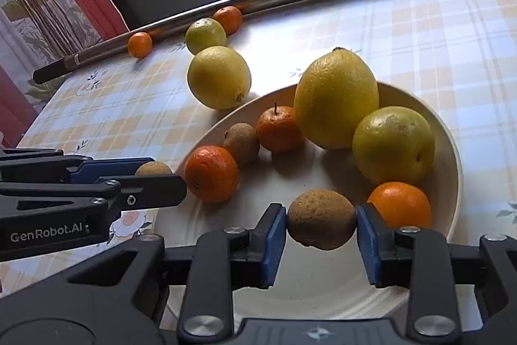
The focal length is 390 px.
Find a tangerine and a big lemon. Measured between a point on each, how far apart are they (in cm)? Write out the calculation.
Tangerine: pixel (211, 171), depth ~ 25.1 cm
Big lemon: pixel (337, 90), depth ~ 23.4 cm
Offset across the image ~ 9.6 cm
Depth offset = 25.1 - 23.4 = 1.7 cm
Total distance = sqrt(offset across the image**2 + depth offset**2) = sqrt(9.6**2 + 1.7**2) = 9.7 cm
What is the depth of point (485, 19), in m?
0.32
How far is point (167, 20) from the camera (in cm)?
52.3
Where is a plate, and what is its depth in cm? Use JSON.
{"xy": [316, 285], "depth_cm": 20.2}
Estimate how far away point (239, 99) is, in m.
0.33
